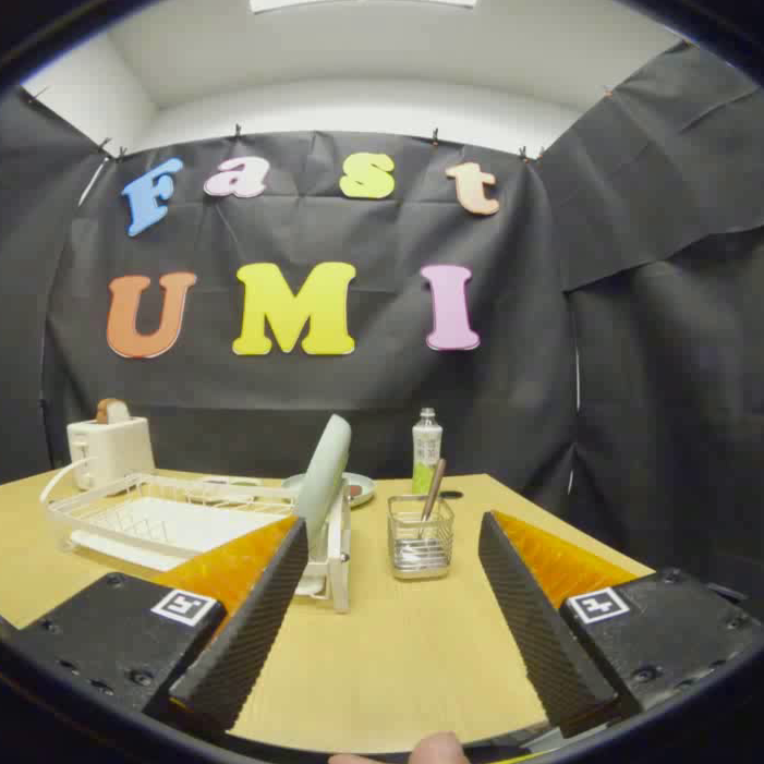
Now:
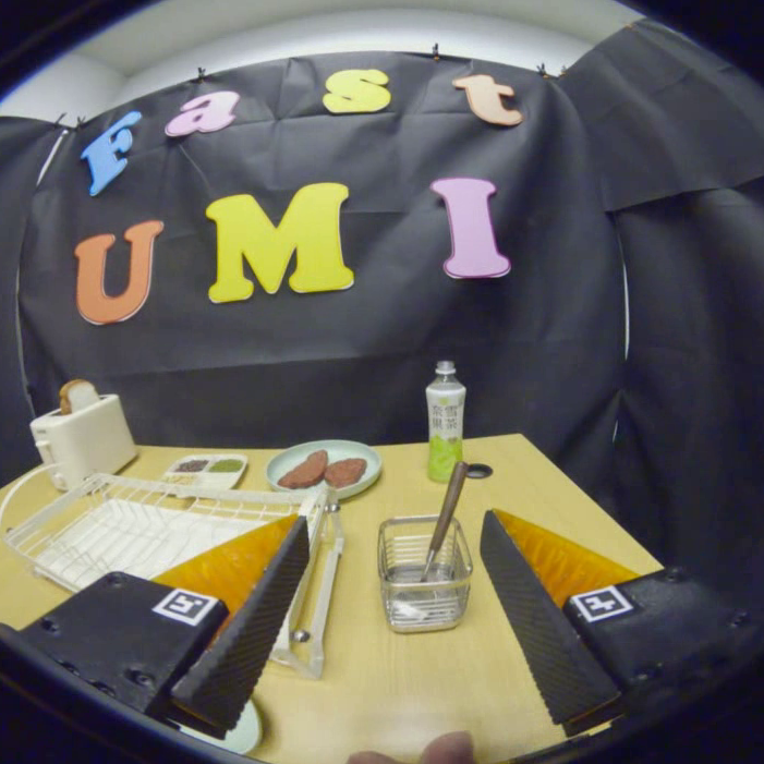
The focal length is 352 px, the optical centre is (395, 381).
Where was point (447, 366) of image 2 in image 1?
[428, 411]
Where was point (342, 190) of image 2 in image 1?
[351, 270]
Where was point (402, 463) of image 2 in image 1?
[390, 491]
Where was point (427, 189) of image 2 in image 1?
[417, 273]
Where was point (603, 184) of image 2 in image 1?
[562, 266]
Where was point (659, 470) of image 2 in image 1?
[614, 503]
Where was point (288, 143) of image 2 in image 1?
[309, 220]
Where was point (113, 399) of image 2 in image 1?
[142, 421]
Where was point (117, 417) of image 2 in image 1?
[144, 438]
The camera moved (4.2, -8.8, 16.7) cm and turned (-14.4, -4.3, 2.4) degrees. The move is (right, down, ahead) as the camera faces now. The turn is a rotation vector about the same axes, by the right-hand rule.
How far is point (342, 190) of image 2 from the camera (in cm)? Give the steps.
Match in image 1: (351, 270)
Lens distortion: too large to triangulate
Depth ≈ 71.6 cm
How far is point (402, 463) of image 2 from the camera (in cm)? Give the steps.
Match in image 1: (390, 491)
Lens distortion: too large to triangulate
Depth ≈ 65.8 cm
